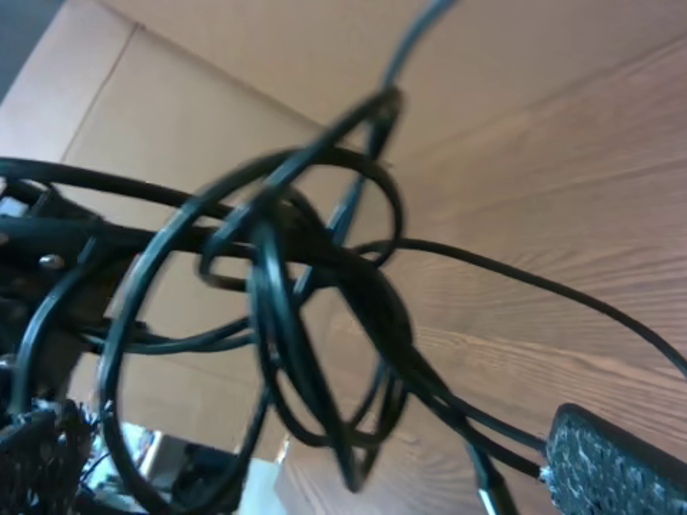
At what distance from the camera does the surface at (150, 358) appear?
A) 1462mm
B) 981mm

B

At what distance from the camera does the surface at (345, 99) appear?
A) 927mm
B) 2031mm

A

At what distance from the camera does the surface at (126, 381) appear?
A) 1496mm
B) 960mm

B

